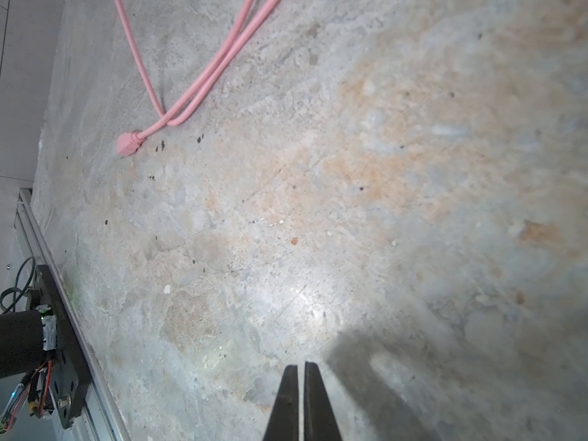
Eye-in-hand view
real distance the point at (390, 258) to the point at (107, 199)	28 centimeters
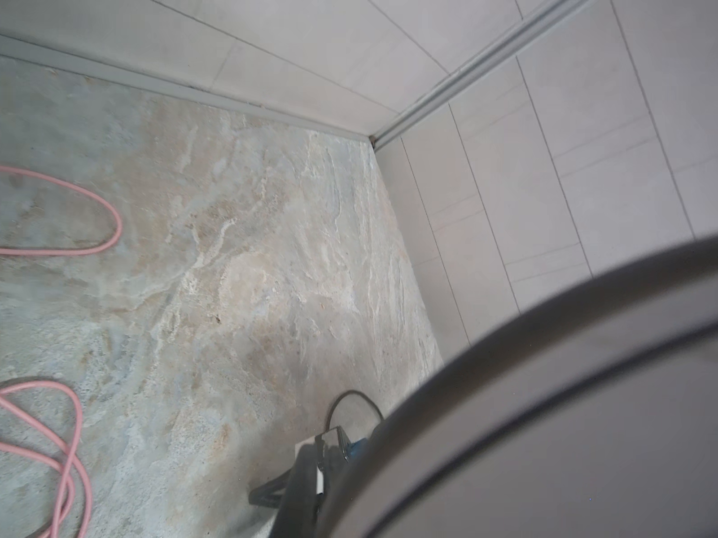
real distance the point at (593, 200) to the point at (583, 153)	8 centimeters
